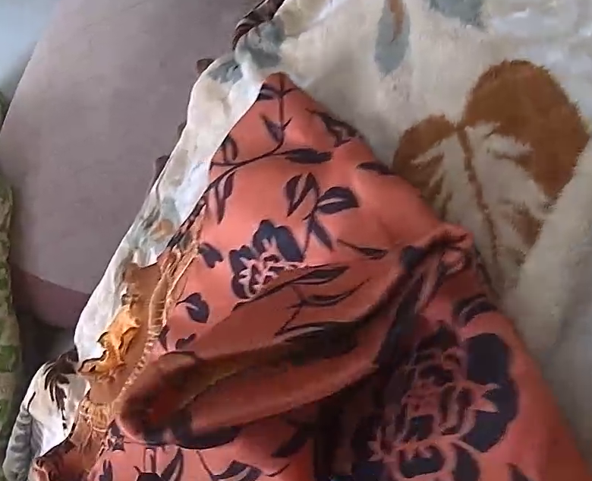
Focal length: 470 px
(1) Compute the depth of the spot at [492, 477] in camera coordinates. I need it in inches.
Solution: I'd say 4.6 in.
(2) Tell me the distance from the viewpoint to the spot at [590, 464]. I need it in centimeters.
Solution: Somewhere near 11.1 cm.
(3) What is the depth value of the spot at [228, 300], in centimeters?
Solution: 27.7 cm, roughly.
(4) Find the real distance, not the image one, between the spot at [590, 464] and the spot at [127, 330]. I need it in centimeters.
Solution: roughly 33.9 cm
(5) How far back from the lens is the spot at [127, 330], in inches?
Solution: The camera is 14.2 in from the spot at [127, 330].
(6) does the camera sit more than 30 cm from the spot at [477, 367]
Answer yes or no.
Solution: no
